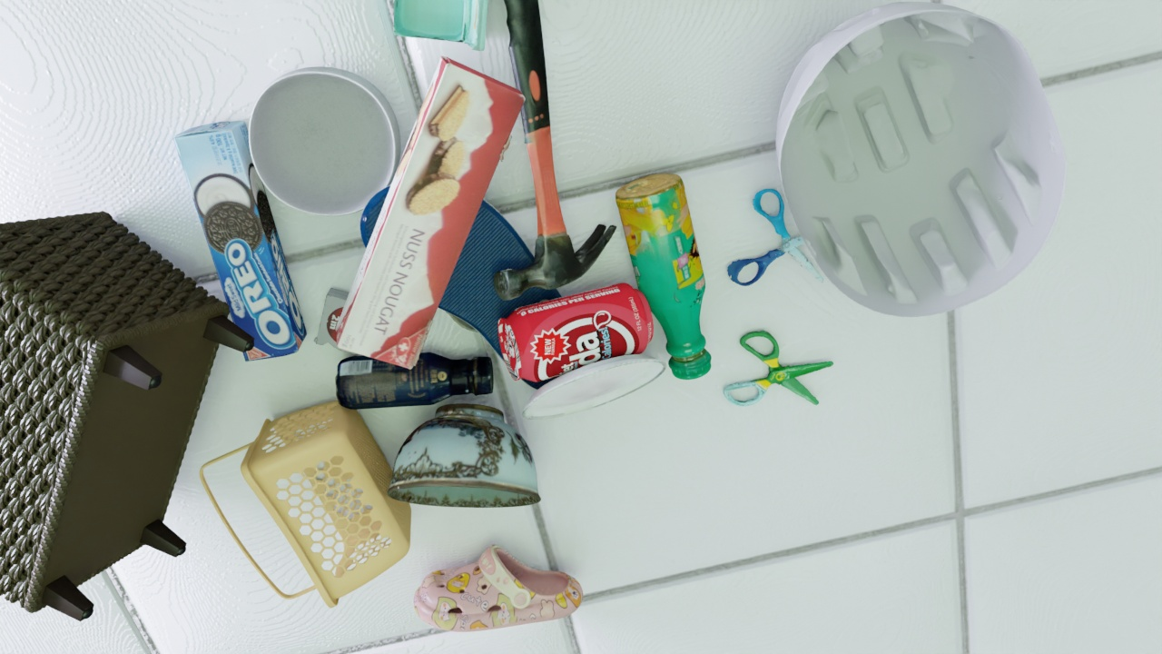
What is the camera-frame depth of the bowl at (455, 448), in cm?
87.9
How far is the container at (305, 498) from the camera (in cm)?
88.1
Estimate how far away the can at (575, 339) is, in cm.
82.2
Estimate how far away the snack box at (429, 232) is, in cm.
73.7
